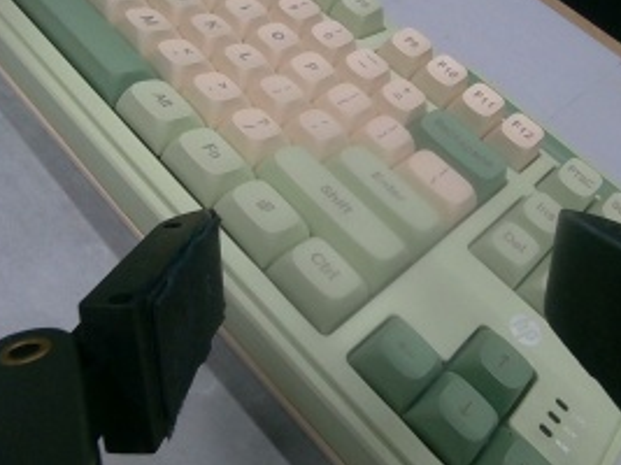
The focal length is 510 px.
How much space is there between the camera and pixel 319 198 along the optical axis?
144 millimetres

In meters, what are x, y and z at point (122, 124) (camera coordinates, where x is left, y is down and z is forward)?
(0.055, -0.032, 0.152)

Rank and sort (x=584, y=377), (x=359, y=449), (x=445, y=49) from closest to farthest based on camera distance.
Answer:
1. (x=359, y=449)
2. (x=584, y=377)
3. (x=445, y=49)

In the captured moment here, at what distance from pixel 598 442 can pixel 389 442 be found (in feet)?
0.193

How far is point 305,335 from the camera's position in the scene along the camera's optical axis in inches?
4.94

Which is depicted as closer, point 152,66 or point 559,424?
point 559,424

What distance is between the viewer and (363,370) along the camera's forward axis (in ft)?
0.403

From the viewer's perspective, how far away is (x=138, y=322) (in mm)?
66

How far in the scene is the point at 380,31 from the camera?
0.702ft

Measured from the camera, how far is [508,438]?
0.385 ft

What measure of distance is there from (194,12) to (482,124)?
4.45 inches

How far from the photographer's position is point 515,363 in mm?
128

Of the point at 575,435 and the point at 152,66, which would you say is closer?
the point at 575,435

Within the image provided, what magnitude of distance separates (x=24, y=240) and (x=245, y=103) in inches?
2.94

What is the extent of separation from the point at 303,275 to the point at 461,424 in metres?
0.051

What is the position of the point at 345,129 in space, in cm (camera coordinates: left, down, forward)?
(-1.2, -3.5, 17.0)

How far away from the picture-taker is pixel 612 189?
18.8cm

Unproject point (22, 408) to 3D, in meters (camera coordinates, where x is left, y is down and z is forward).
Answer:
(0.031, 0.019, 0.057)

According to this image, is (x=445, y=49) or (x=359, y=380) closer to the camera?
(x=359, y=380)

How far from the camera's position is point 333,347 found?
12.6 cm

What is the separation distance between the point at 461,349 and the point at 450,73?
112 millimetres

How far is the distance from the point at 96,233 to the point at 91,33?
0.064 meters

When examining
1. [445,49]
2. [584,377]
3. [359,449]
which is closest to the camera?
[359,449]
